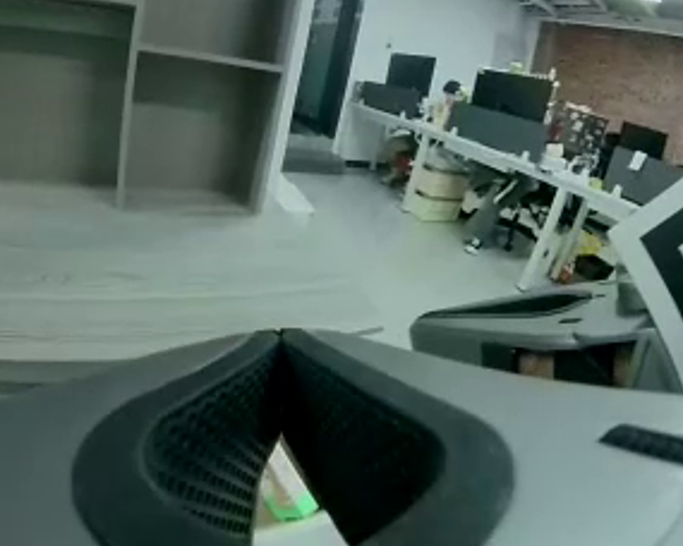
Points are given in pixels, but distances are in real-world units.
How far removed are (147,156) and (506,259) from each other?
2889 millimetres

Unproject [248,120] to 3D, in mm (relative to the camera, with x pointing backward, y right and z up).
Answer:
(-667, -185, 303)

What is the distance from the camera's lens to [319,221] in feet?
8.77

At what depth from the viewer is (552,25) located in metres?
4.46

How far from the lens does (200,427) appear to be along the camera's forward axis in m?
0.08

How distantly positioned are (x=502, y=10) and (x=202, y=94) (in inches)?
212.38

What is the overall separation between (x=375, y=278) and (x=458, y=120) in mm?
1479

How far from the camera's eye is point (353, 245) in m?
2.48

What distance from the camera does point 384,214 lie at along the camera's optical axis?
3.13 m

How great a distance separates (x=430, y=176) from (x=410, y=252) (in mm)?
837

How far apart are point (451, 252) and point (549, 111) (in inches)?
48.06

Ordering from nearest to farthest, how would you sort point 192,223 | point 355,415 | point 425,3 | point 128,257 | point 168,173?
point 355,415, point 128,257, point 192,223, point 168,173, point 425,3

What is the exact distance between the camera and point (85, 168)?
1.834ft

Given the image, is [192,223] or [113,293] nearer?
[113,293]

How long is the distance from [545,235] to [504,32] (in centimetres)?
375.0

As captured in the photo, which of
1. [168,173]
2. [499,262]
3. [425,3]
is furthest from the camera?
[425,3]

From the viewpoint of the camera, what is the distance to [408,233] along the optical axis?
2927 mm

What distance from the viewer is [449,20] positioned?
12.400 ft

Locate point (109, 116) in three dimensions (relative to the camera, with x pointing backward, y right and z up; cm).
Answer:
(-53.1, -42.5, 27.0)

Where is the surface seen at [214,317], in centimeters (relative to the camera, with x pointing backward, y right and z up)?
(-41.2, -14.3, -5.6)

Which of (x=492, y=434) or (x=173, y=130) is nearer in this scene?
(x=492, y=434)

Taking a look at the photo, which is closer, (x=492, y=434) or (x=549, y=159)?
(x=492, y=434)

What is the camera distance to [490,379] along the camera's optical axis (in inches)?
3.44
